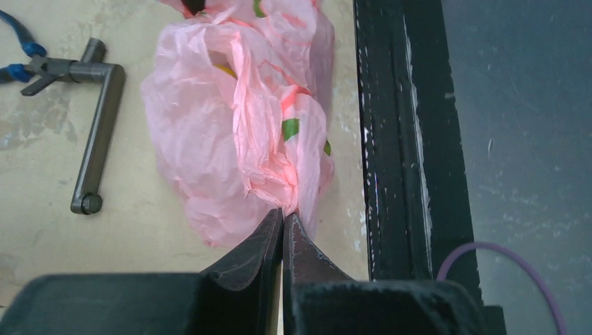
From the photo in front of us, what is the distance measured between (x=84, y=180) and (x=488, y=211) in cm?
45.4

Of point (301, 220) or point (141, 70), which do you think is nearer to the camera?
point (301, 220)

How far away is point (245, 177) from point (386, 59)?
0.978 feet

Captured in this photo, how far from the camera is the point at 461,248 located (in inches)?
12.36

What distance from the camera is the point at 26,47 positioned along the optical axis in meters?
0.397

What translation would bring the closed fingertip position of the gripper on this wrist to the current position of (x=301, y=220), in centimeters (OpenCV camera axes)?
(0.9, 0.0, -0.6)

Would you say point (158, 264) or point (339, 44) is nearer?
point (158, 264)

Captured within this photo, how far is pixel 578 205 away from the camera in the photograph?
0.317m

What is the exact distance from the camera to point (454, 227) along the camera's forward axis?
0.320 meters

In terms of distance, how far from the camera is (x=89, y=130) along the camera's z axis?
0.384 m

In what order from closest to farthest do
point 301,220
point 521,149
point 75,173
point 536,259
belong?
point 301,220 < point 536,259 < point 521,149 < point 75,173

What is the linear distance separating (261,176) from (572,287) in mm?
346

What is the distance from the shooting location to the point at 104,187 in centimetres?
36.3

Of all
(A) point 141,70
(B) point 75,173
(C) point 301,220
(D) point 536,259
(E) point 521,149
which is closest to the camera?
(C) point 301,220

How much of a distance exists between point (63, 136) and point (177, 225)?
20.2 centimetres

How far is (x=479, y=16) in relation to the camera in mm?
384

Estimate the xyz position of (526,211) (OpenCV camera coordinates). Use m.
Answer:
(0.243, 0.044, 0.319)

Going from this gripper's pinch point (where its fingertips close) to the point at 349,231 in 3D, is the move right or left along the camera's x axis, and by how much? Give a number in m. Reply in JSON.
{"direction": "right", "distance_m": 0.062}

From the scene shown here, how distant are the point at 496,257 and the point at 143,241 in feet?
1.270

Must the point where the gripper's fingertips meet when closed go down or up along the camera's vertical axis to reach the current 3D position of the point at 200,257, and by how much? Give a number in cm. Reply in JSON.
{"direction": "down", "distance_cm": 7.4}

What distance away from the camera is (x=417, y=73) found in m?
0.369

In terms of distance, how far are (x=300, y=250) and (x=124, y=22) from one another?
47.9 cm

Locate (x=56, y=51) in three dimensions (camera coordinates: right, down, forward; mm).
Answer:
(-346, -167, 420)

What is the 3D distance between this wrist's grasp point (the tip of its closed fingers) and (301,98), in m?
0.067

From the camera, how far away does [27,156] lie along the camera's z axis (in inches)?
14.96

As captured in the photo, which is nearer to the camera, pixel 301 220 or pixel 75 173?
pixel 301 220

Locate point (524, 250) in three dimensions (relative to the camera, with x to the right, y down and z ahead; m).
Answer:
(0.234, 0.084, 0.310)
